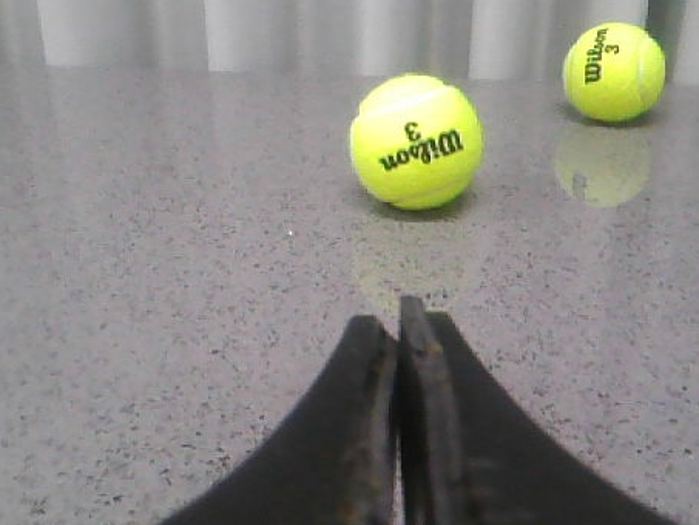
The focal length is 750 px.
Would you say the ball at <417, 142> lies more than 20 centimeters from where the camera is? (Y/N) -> Y
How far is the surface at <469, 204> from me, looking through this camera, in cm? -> 40.3 centimeters, roughly.
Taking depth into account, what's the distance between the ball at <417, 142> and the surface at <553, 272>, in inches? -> 3.5 inches or so.
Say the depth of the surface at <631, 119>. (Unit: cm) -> The depth is 53.4 centimeters.
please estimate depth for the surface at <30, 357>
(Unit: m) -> Estimated at 0.287 meters.
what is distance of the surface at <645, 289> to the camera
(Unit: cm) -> Roughly 32.0 centimeters.
